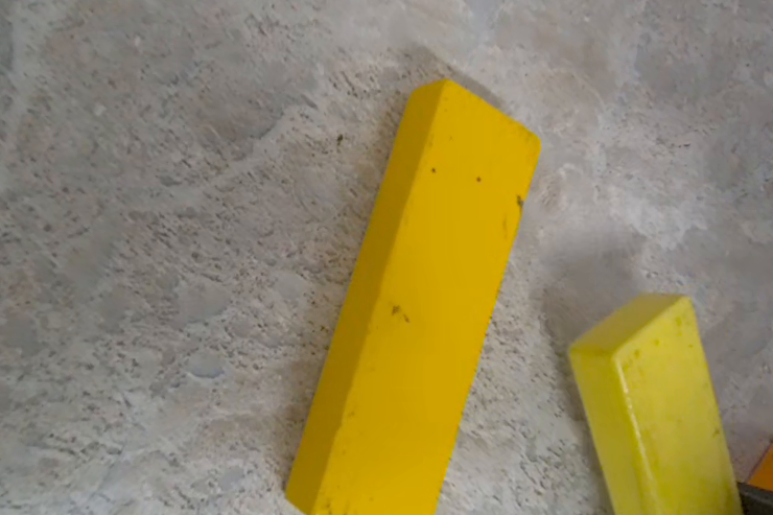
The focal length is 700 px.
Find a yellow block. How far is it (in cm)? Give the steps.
Location: (380, 431)
Endpoints: (347, 290), (485, 330)
Size in pixels = √((485 − 347)² + (330 − 290)²) = 144 px
Actual size ≈ 3.1 cm
Depth = focal length × actual size / size in pixels = 700 × 3.1 / 144 = 15.1 cm
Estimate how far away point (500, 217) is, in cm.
15.1
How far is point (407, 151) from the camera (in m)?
0.146
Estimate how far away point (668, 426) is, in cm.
16.7
